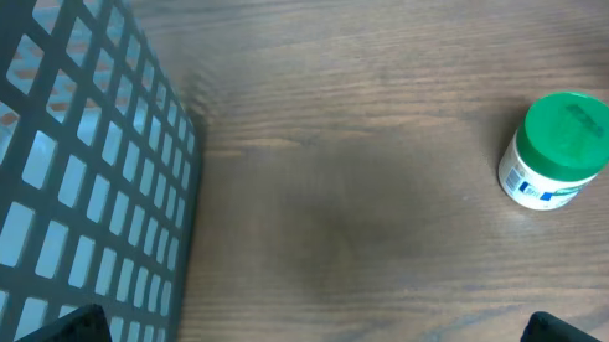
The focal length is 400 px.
[INFO] the surface at (531,47) farther than the surface at (41,170) by (centimetres): 22
[INFO] the surface at (227,307) z-depth (centimetres): 35
[INFO] straight-line distance the surface at (376,207) to the surface at (393,50) (centimetres): 19
